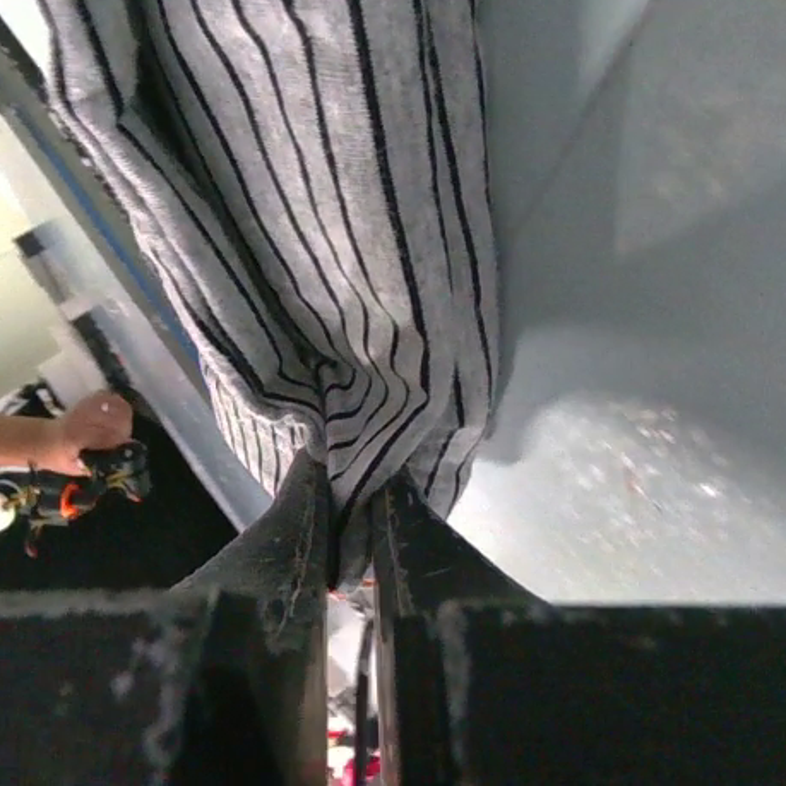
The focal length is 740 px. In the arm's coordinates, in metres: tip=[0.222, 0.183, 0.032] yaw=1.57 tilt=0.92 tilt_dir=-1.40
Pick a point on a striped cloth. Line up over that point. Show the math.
Striped cloth: pixel (264, 84)
Where the gripper would land: (450, 396)
Error right in the picture ≈ -0.026 m
Error up in the picture ≈ 0.071 m
Picture right, in the arm's axes = (cos(yaw), sin(yaw)) = (cos(1.57), sin(1.57)) = (0.001, 1.000)
Picture up, in the arm's axes = (-sin(yaw), cos(yaw)) = (-1.000, 0.001)
Move = error right · picture right + error up · picture up = -0.026 · (0.001, 1.000) + 0.071 · (-1.000, 0.001) = (-0.071, -0.026) m
New position = tip + move = (0.222, 0.183) + (-0.071, -0.026) = (0.151, 0.157) m
Length of the move = √((-0.071)² + (-0.026)²) = 0.076 m
Lined up already (within 0.02 m)? 0.076 ≥ 0.02, so no
